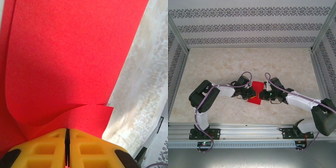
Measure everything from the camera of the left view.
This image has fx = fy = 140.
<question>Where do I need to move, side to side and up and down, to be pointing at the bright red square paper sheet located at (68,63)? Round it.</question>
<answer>The offset is 0 centimetres right and 5 centimetres up.</answer>
